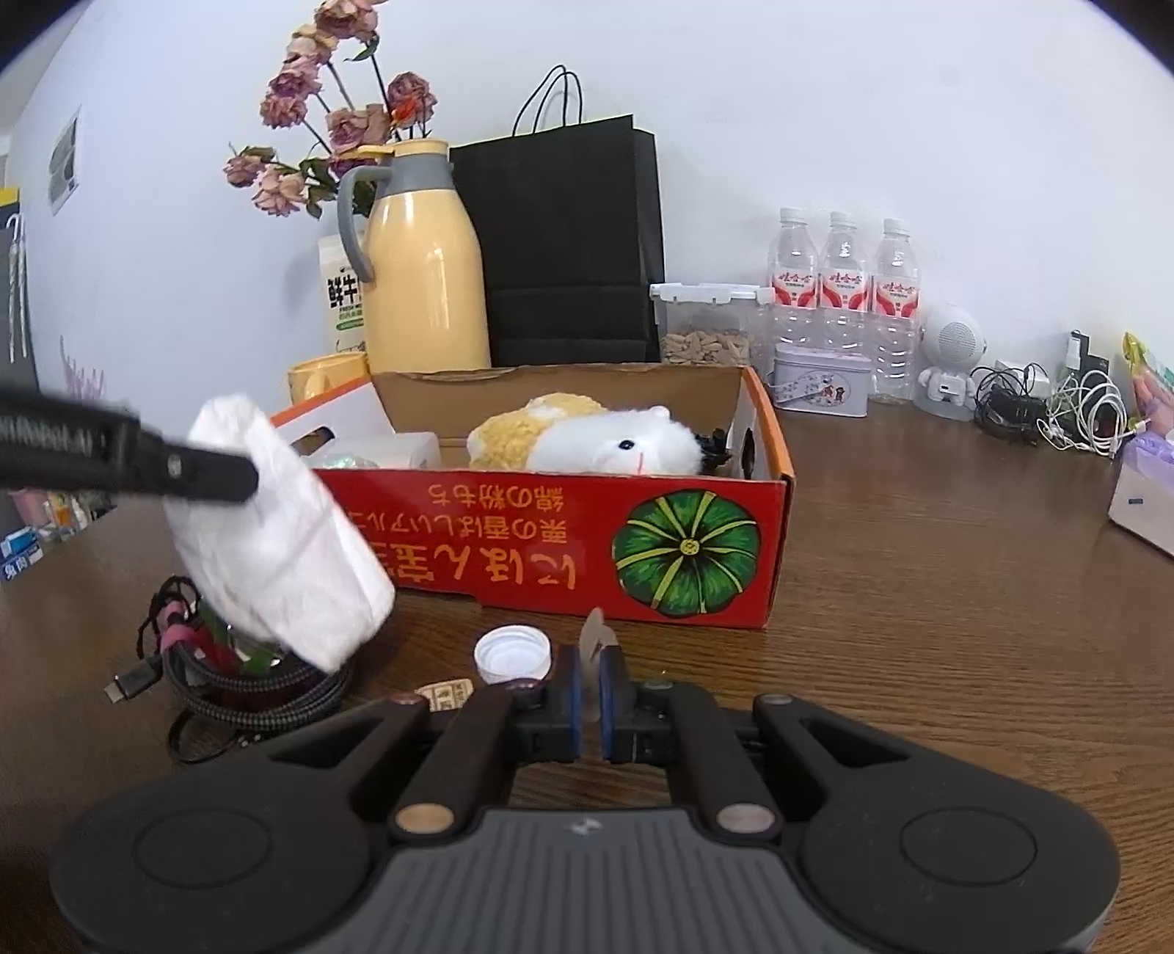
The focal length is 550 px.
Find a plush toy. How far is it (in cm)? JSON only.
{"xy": [617, 442], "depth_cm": 23.5}
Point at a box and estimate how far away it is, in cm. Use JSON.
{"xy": [642, 548], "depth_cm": 21.7}
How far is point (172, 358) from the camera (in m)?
1.036
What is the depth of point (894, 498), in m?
0.344
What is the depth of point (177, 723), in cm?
17.5
